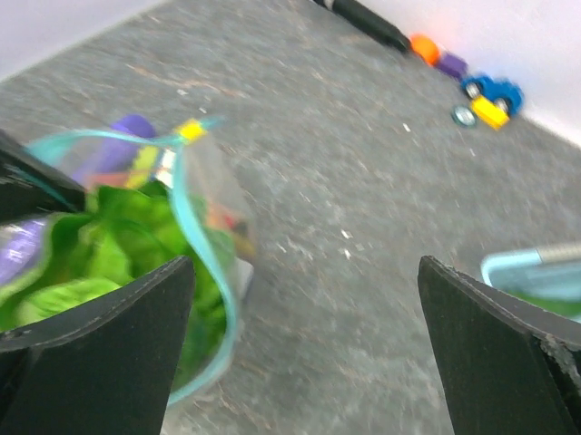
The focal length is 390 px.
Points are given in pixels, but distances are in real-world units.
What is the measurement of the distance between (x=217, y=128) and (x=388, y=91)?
26.4 centimetres

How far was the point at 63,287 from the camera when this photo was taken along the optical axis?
194 millimetres

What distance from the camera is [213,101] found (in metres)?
0.562

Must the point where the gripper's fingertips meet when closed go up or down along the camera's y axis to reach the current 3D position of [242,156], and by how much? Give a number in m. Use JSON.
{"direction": "up", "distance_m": 0.096}

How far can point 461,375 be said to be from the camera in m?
0.105

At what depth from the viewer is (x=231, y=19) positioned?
2.173ft

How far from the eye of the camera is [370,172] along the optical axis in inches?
20.04

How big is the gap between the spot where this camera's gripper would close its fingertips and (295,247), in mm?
299

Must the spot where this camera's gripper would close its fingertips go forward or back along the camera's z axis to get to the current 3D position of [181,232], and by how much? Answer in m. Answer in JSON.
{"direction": "forward", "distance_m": 0.081}

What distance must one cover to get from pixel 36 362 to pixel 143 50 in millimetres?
639

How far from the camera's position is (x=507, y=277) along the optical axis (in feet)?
1.236

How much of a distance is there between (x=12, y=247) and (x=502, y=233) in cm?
54.6

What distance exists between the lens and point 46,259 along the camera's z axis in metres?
0.194

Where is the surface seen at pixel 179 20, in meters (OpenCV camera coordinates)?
(-0.182, -0.325, 0.654)

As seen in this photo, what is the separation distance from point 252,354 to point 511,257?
264mm

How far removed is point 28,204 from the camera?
204 mm

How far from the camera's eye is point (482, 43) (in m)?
0.586

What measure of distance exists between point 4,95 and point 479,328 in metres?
0.652

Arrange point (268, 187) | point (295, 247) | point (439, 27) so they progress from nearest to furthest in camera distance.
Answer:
point (295, 247), point (268, 187), point (439, 27)

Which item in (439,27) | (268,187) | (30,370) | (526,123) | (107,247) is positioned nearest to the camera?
(30,370)

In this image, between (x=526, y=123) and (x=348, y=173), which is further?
(x=526, y=123)

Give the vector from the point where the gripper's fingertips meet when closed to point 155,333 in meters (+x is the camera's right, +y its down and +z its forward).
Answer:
(-0.044, 0.016, -0.037)

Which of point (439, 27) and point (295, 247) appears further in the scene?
point (439, 27)

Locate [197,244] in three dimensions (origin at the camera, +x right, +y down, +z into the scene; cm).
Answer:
(-4.9, 1.4, 20.9)

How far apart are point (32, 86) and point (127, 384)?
601 mm

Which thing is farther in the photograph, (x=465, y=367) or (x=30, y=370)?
(x=465, y=367)

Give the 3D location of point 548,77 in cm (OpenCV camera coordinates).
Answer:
(37.7, -20.5, 55.0)
